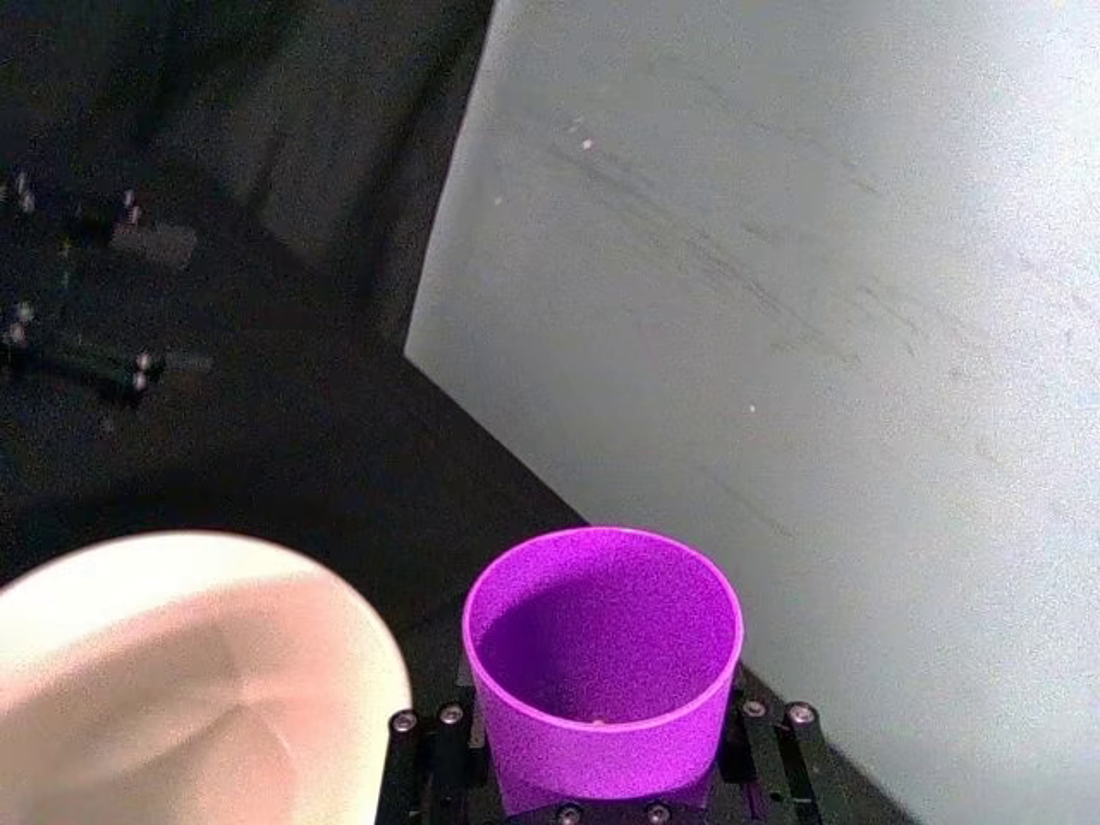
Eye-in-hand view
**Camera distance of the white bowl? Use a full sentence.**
The white bowl has a depth from the camera of 259 mm.

